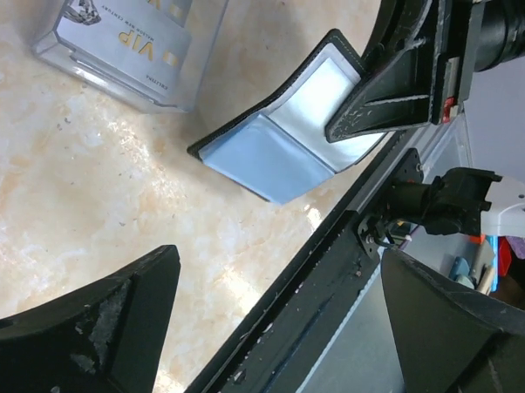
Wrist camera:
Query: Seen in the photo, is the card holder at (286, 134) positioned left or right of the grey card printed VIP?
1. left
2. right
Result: 2
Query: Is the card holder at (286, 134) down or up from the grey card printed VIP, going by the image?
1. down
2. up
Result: 1
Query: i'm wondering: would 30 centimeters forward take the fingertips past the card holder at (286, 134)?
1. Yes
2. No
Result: 1
